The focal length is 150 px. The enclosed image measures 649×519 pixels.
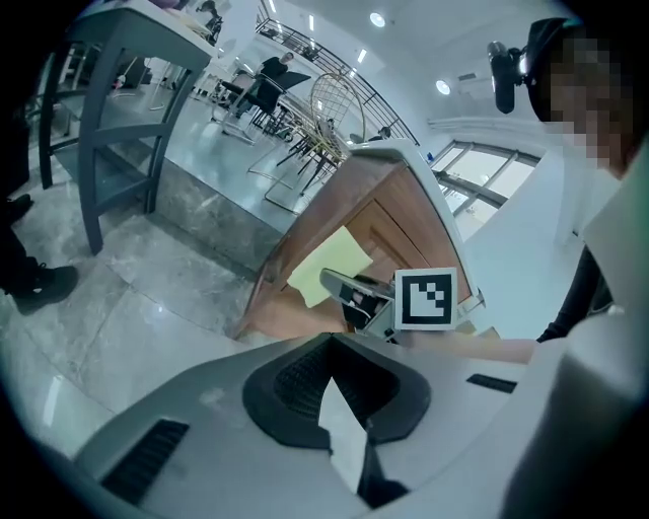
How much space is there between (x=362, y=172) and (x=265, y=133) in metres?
4.036

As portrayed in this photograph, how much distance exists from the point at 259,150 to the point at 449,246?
1908 mm

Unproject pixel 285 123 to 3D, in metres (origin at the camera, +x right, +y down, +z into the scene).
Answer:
(-1.131, -3.680, 3.233)

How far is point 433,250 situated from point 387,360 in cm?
31.1

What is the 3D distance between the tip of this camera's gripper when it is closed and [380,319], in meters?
0.073

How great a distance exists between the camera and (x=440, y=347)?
0.142 meters

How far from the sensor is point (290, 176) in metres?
1.399

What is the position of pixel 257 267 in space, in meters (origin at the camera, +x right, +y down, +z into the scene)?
(-0.373, 0.038, 0.768)

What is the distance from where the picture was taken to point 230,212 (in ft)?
1.925

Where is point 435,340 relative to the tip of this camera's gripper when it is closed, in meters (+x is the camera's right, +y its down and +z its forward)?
(0.120, 0.042, 0.038)

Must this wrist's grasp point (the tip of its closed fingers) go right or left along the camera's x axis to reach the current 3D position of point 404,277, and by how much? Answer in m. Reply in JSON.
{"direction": "right", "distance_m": 0.071}

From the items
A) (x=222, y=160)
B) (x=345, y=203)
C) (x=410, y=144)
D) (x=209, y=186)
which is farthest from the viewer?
(x=222, y=160)

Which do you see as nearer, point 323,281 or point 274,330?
point 323,281

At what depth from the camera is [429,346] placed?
0.485ft

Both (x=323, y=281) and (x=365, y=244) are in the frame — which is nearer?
(x=323, y=281)

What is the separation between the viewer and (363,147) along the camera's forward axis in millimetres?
317

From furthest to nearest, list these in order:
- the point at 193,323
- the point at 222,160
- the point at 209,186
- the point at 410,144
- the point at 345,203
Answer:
the point at 222,160, the point at 209,186, the point at 193,323, the point at 345,203, the point at 410,144

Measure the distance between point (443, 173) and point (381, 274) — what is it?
5429 millimetres

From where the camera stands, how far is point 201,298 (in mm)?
515

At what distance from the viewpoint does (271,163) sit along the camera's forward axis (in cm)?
131.9

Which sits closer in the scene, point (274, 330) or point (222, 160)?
point (274, 330)

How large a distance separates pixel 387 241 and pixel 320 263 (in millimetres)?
134

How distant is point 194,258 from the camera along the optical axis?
582 mm

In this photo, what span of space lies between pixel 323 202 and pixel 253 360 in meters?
0.396

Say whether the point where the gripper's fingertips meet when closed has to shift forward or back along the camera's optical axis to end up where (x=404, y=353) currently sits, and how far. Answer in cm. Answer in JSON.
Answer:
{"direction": "back", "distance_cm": 3.9}

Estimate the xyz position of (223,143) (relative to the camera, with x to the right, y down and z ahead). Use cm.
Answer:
(-83.1, -93.4, 91.1)

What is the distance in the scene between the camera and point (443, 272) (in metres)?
0.131
